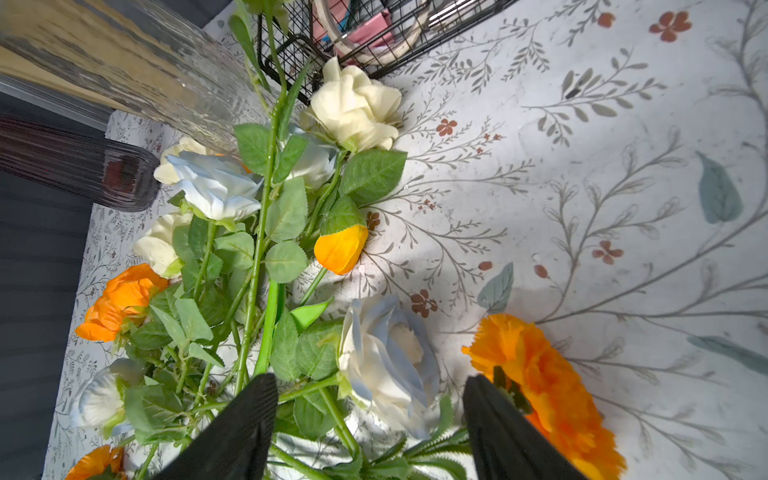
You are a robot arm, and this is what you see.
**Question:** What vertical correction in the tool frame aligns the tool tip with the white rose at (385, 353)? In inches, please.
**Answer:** Down: 1.3 inches.

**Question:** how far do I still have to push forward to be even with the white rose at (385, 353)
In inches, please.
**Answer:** 1.7 inches.

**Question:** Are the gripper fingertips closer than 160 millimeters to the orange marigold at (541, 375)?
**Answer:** Yes.

